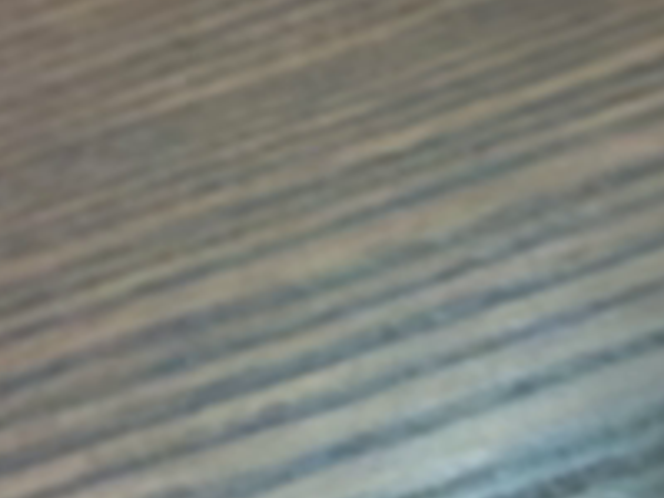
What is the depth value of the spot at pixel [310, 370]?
11.4 cm

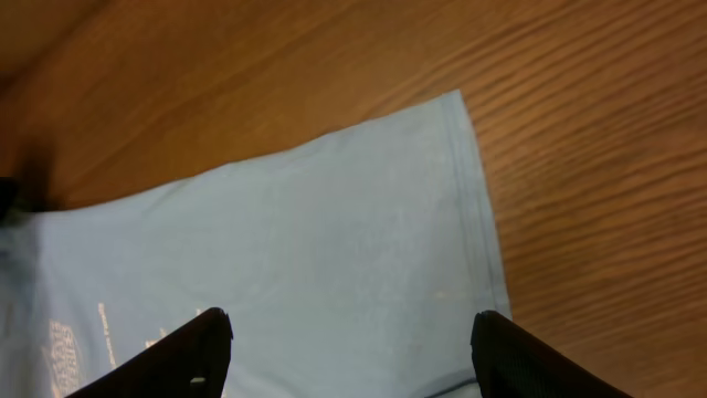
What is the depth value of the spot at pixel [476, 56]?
27.0 cm

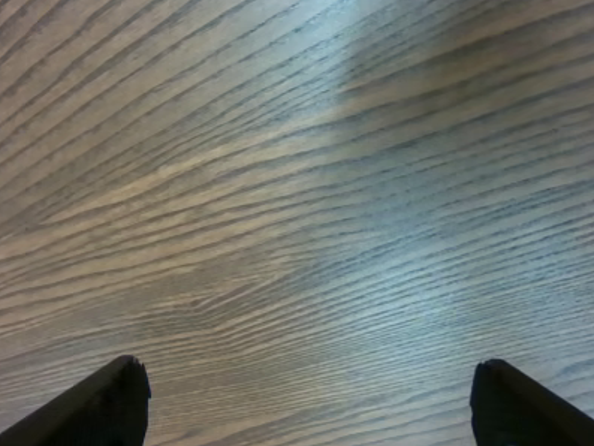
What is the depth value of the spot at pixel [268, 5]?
18.5 cm

